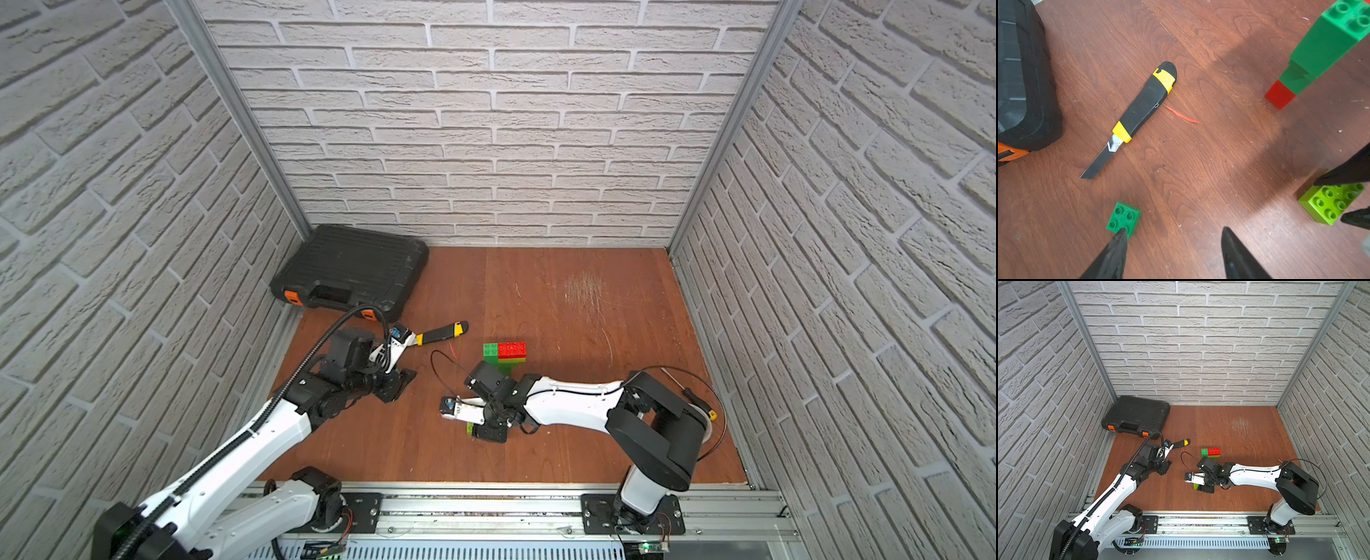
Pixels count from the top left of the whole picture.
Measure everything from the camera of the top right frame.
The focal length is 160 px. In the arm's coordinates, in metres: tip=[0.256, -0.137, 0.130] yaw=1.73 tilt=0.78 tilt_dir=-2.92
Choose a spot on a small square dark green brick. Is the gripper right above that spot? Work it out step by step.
Small square dark green brick: pixel (1124, 219)
Where the gripper would land: (1182, 212)
Offset right in the image ≈ -0.071 m
Offset up in the image ≈ -0.005 m
Image right, in the arm's axes = (cos(yaw), sin(yaw)) = (cos(1.73), sin(1.73)) = (-0.159, 0.987)
Image up, in the arm's axes = (-sin(yaw), cos(yaw)) = (-0.987, -0.159)
Move = offset right * image right + offset up * image up = -0.071 * (-0.159, 0.987) + (-0.005) * (-0.987, -0.159) = (0.016, -0.069) m
Goal = tip + move = (0.256, -0.137) + (0.016, -0.069) = (0.272, -0.206) m
Length of the move = sqrt(0.016^2 + (-0.069)^2) = 0.071 m
Lined up (within 0.02 m)? 0.071 >= 0.02, so no
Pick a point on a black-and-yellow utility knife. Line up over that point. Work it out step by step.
Black-and-yellow utility knife: pixel (1144, 106)
Where the gripper would land: (1182, 212)
Offset right in the image ≈ -0.054 m
Offset up in the image ≈ 0.141 m
Image right, in the arm's axes = (cos(yaw), sin(yaw)) = (cos(1.73), sin(1.73)) = (-0.159, 0.987)
Image up, in the arm's axes = (-sin(yaw), cos(yaw)) = (-0.987, -0.159)
Move = offset right * image right + offset up * image up = -0.054 * (-0.159, 0.987) + 0.141 * (-0.987, -0.159) = (-0.131, -0.076) m
Goal = tip + move = (0.256, -0.137) + (-0.131, -0.076) = (0.125, -0.213) m
Length of the move = sqrt((-0.131)^2 + (-0.076)^2) = 0.151 m
Already lined up (within 0.02 m)? 0.151 >= 0.02, so no
